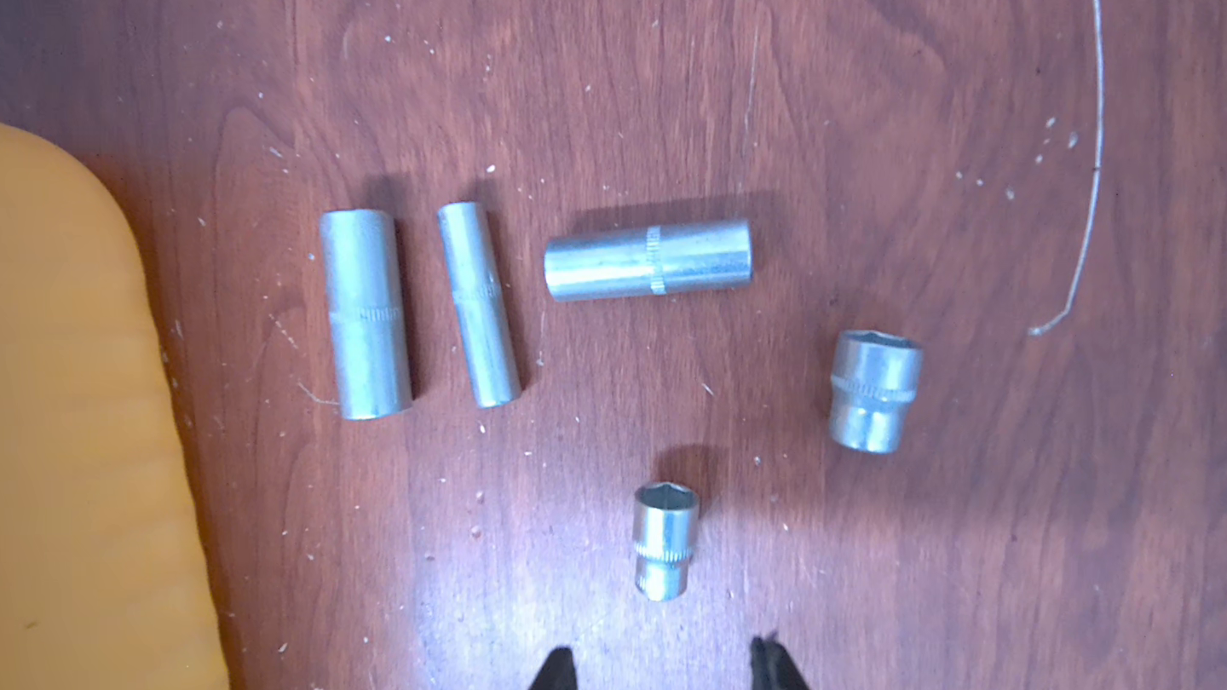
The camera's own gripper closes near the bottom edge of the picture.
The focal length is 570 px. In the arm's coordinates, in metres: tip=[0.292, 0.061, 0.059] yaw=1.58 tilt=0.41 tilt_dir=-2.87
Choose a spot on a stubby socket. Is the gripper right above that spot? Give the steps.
Stubby socket: at (667, 541)
Spot straight below the gripper: (705, 559)
Offset right in the picture ≈ -0.008 m
Offset up in the picture ≈ 0.009 m
Picture right, in the arm's axes = (cos(yaw), sin(yaw)) = (cos(1.58), sin(1.58)) = (-0.009, 1.000)
Picture up, in the arm's axes = (-sin(yaw), cos(yaw)) = (-1.000, -0.009)
Move = offset right * picture right + offset up * picture up = -0.008 * (-0.009, 1.000) + 0.009 * (-1.000, -0.009) = (-0.009, -0.008) m
Goal = tip + move = (0.292, 0.061) + (-0.009, -0.008) = (0.283, 0.053) m
Length of the move = sqrt((-0.009)^2 + (-0.008)^2) = 0.012 m
Lined up (within 0.02 m)? 0.012 < 0.02, so yes
